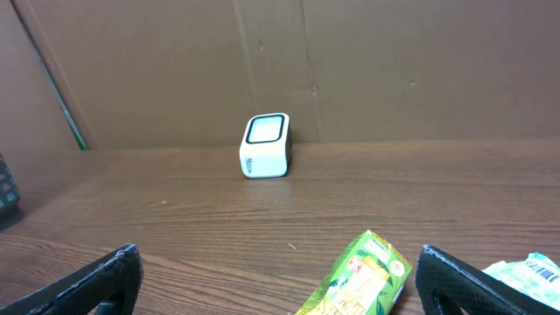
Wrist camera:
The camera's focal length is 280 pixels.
Query: distance left right from fingers to the barcode at pixel <541, 270>, in mm?
Result: 231 mm right
Query: How far forward of the tool tip is the barcode at pixel <541, 270>, along the tool axis, in mm?
Result: 114 mm
Query: Vertically, in the tool's frame, how far is it from the tool tip's line to the barcode at pixel <541, 270>, in mm?
Result: 123 mm down
